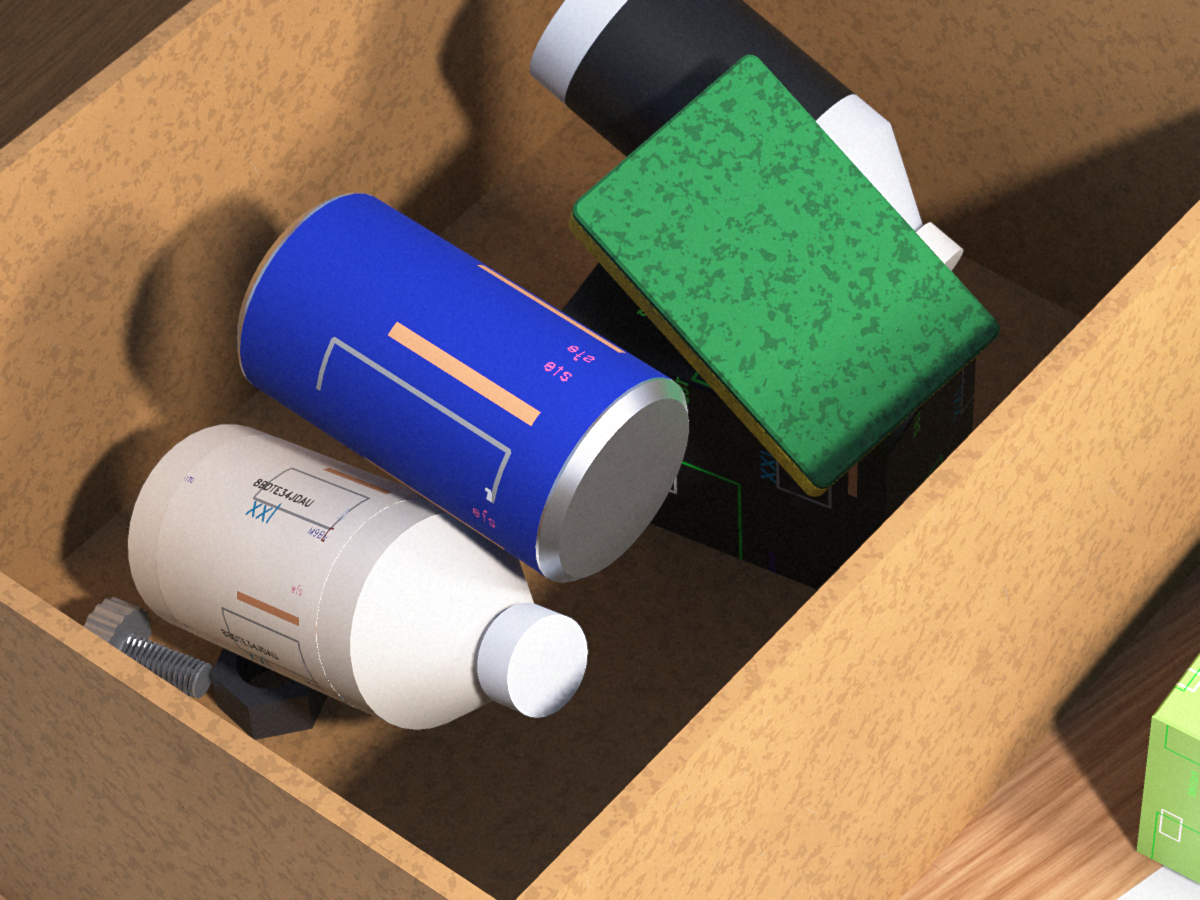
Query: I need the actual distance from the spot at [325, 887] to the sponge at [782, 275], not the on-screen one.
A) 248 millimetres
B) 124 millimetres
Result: A
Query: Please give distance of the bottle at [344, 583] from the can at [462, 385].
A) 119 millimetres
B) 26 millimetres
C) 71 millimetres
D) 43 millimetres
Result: C
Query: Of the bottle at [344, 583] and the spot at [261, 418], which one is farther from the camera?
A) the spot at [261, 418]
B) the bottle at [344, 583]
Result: A
